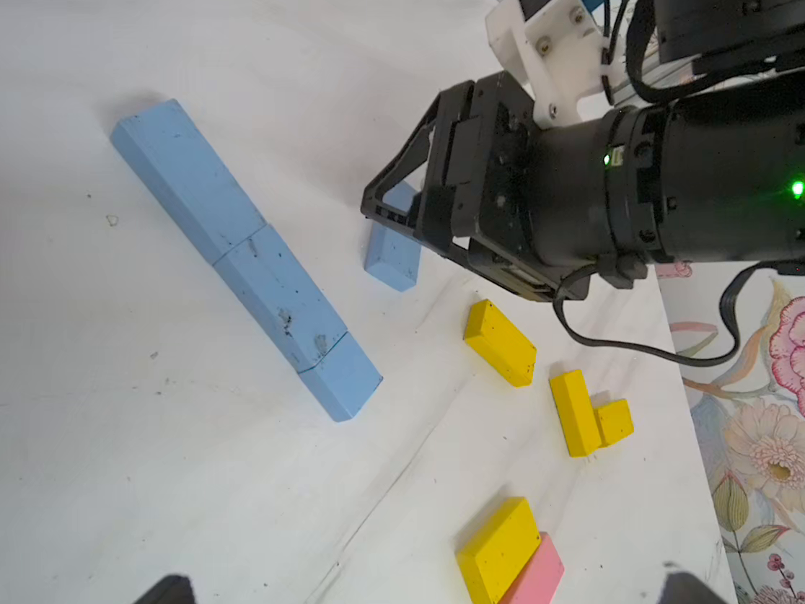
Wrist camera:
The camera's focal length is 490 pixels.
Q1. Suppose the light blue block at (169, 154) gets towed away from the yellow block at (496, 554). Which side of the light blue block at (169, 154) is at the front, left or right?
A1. Left.

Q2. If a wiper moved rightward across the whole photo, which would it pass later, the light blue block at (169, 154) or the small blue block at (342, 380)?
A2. The small blue block.

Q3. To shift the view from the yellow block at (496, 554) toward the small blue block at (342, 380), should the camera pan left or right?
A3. Left.

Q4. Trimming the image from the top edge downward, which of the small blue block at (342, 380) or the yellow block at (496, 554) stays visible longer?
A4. The yellow block.

